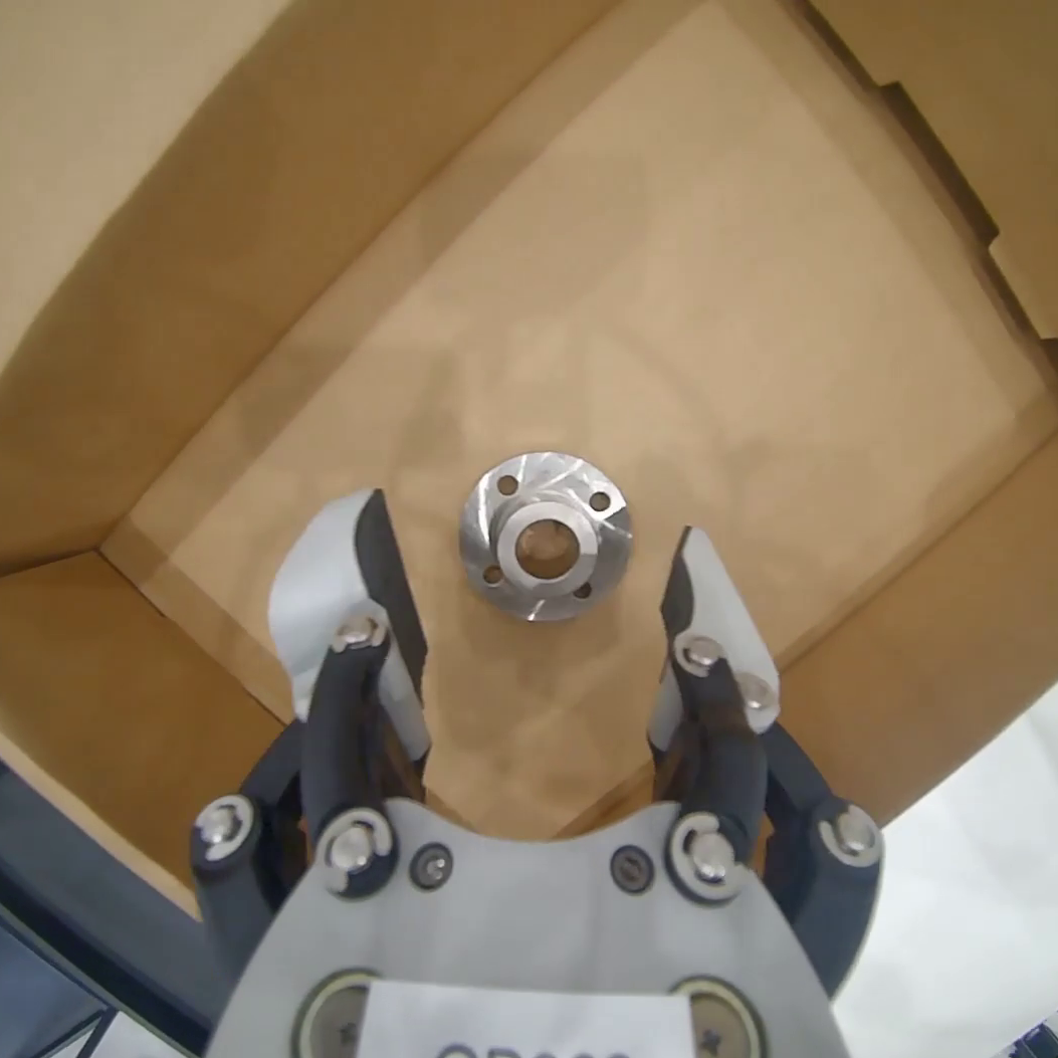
Determine whether the silver flanged round bushing at (545, 532) is wider than 3in. Answer: nope
Which is closer to the camera if you compare the silver flanged round bushing at (545, 532) and the box at (206, 270)? Answer in a sentence. Answer: That's the box.
Say how far the box at (206, 270) is from the silver flanged round bushing at (545, 532). In inches, please. Answer in a sentence. Answer: My estimate is 4.5in.
